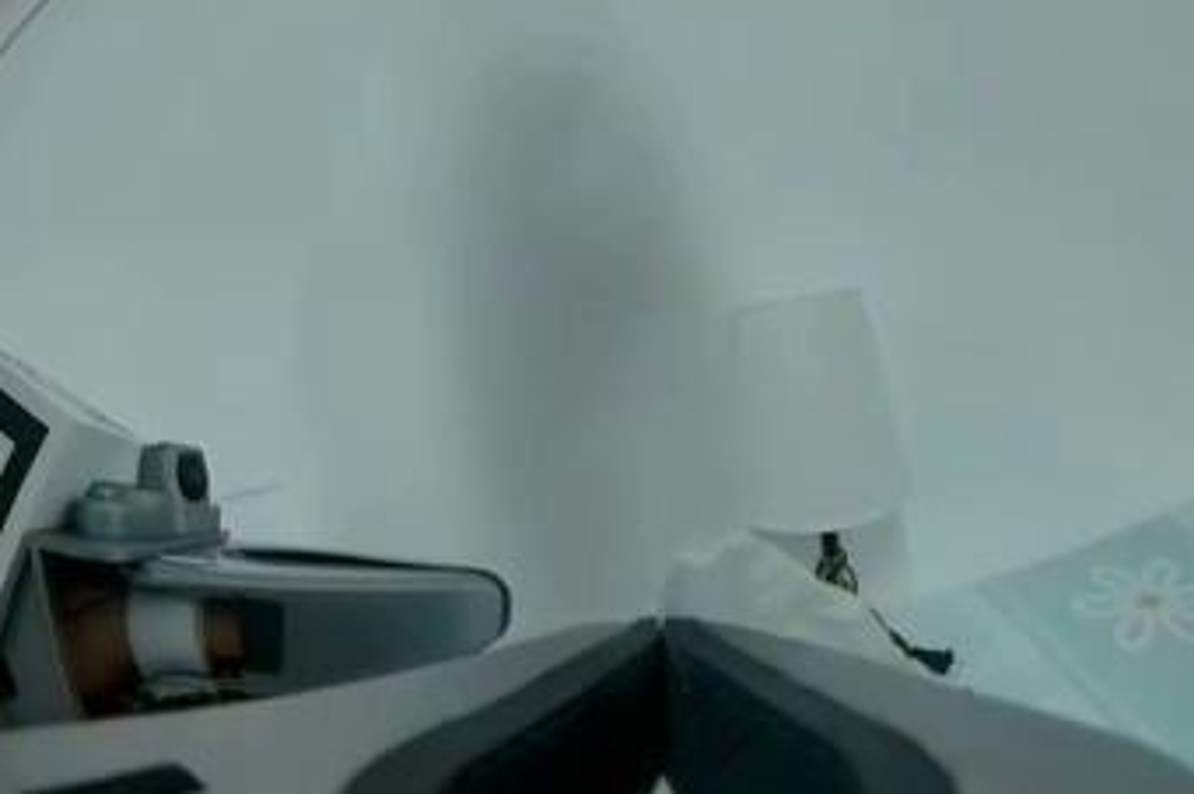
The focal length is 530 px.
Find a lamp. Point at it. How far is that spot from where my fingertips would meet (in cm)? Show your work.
Where the fingertips would meet: pixel (635, 599), depth ≈ 10.7 cm
Lamp: pixel (810, 397), depth ≈ 37.7 cm
Ahead = object depth - fingertip depth = 37.7 - 10.7 = 27.0 cm
Right of the fingertips ≈ 11.1 cm
Down from the fingertips ≈ -2.0 cm
Total distance = √(ahead² + right² + down²) = √(27.0² + 11.1² + (-2.0)²) = 29.3 cm
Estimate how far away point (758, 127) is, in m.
0.524
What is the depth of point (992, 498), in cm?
53.4
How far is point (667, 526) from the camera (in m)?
0.556
